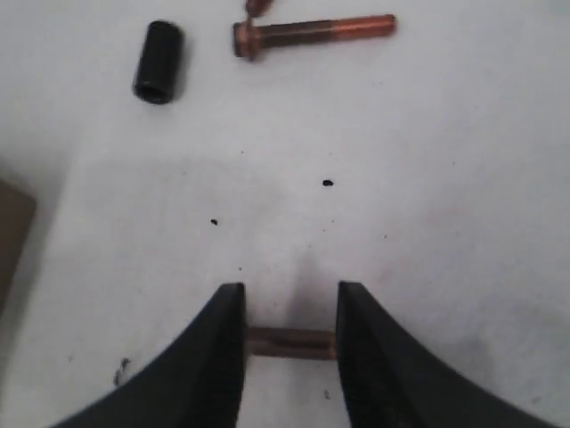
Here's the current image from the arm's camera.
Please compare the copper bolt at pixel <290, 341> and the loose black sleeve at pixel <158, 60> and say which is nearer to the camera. copper bolt
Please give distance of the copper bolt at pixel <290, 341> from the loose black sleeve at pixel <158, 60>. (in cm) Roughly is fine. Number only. 14
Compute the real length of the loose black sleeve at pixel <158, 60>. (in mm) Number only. 42
